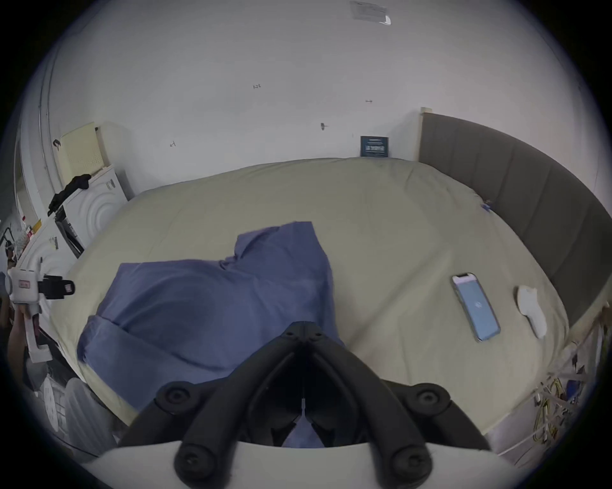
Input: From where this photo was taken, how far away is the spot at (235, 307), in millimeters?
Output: Looks like 257 millimeters.
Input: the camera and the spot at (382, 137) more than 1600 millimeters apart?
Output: no
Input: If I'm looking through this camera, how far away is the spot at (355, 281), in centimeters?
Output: Estimated at 31.1 centimeters.
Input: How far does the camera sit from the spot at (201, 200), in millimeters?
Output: Its depth is about 646 millimeters.
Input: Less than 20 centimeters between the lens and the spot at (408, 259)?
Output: no
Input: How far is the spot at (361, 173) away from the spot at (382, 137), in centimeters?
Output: That's roughly 46.5 centimeters.
